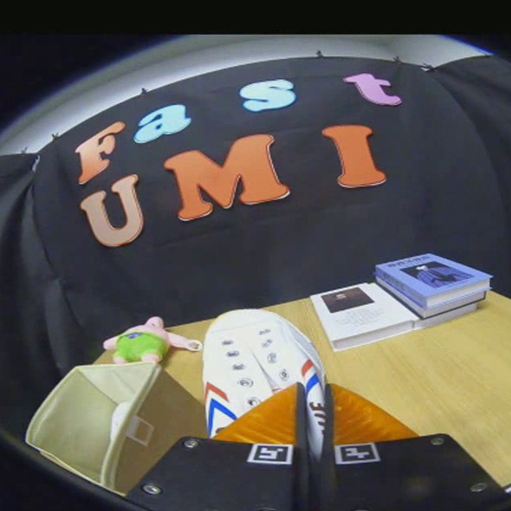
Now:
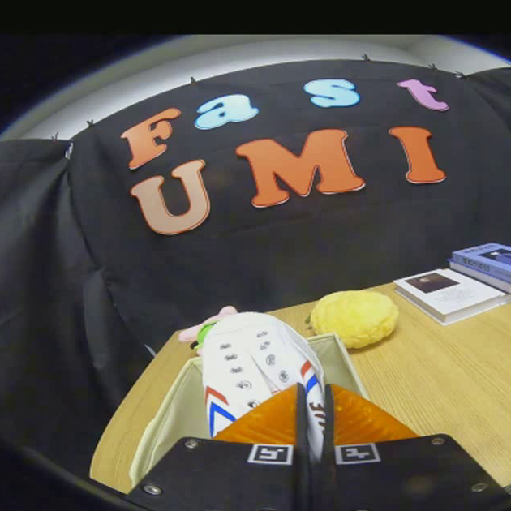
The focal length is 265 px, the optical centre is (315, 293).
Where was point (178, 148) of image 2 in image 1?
[118, 162]
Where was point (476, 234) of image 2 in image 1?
[419, 242]
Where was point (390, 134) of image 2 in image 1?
[324, 135]
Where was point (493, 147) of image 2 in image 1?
[449, 144]
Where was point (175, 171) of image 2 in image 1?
[114, 186]
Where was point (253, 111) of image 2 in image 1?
[186, 121]
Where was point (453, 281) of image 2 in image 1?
[368, 299]
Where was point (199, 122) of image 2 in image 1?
[138, 136]
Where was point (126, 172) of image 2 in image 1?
[77, 186]
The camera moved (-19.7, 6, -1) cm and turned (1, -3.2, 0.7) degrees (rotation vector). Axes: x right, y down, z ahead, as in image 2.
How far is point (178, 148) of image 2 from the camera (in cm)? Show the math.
Same point in image 1: (118, 162)
Lens distortion: too large to triangulate
Estimated depth ≈ 68.8 cm
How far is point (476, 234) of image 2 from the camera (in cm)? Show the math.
Same point in image 1: (419, 242)
Lens distortion: too large to triangulate
Estimated depth ≈ 85.9 cm
